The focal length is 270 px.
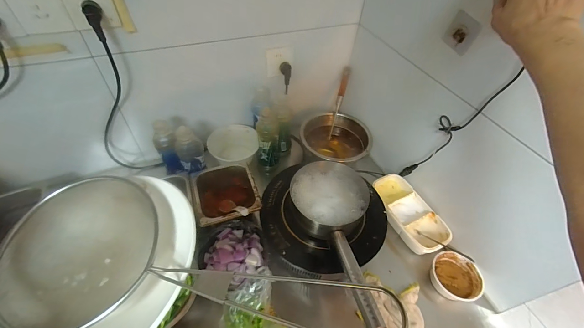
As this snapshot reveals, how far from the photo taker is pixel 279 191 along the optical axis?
0.72m

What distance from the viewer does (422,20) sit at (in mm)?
626

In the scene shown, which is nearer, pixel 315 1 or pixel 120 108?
pixel 120 108

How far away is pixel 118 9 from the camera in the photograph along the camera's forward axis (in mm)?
575

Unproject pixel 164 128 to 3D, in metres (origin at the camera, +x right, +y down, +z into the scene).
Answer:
(-0.336, -0.093, 0.714)

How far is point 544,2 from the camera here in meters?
0.31

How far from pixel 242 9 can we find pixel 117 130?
20.48 inches

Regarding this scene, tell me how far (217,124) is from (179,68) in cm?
21.5

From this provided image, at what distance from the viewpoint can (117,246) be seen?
343mm

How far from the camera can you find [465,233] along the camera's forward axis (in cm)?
69.6

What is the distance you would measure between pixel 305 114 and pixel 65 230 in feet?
2.61

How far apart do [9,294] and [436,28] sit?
2.692 feet

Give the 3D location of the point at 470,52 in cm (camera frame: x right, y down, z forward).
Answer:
(35.9, -22.5, 54.6)

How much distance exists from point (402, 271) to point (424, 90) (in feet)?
1.53

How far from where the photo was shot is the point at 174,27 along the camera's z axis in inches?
28.71

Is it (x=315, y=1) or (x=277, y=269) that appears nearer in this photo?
(x=277, y=269)

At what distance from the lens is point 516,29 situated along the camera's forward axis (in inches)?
12.73

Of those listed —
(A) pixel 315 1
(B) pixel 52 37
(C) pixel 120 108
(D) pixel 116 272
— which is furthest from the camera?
(A) pixel 315 1

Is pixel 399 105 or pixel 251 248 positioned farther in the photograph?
pixel 399 105

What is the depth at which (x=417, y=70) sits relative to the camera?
0.69 meters

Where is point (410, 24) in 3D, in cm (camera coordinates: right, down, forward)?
(28.9, -34.0, 66.1)

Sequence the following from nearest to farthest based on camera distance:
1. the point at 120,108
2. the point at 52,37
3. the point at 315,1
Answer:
the point at 52,37 < the point at 120,108 < the point at 315,1

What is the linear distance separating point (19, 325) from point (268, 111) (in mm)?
622
